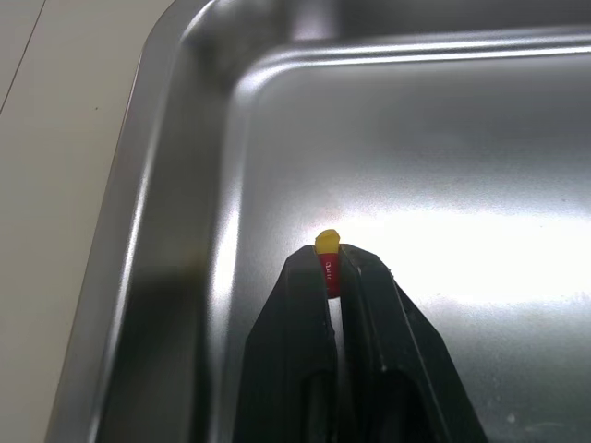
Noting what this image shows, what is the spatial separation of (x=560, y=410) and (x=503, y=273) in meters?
0.034

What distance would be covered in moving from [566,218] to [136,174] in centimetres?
11.8

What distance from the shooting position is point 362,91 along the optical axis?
0.127 meters

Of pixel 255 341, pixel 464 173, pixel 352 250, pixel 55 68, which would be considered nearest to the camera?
pixel 255 341

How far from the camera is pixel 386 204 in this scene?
0.367 feet

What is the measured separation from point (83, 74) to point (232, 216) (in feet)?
0.324

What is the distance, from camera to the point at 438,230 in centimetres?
10.7

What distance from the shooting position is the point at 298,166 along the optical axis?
120 millimetres

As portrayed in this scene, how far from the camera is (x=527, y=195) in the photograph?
0.107 metres

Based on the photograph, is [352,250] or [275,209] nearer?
[352,250]

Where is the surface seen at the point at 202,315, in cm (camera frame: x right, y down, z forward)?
(-2.8, 2.6, 10.3)

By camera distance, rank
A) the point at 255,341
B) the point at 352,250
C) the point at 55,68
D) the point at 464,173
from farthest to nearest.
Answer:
the point at 55,68 > the point at 464,173 > the point at 352,250 > the point at 255,341

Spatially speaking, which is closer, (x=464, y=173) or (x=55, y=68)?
(x=464, y=173)

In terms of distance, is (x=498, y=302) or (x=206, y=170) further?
(x=206, y=170)

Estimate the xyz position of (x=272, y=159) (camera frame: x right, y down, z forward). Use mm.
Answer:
(-9, -21, 122)

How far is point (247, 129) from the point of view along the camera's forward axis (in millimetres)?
127

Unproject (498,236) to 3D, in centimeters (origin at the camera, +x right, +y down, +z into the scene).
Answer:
(5.6, 0.4, 10.4)

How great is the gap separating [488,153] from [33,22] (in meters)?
0.206

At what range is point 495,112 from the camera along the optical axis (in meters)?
0.117

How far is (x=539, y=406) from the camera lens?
87 mm

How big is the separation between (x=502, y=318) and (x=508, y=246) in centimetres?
2.0

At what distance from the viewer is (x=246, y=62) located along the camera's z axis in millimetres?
135

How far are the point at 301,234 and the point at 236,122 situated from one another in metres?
0.049
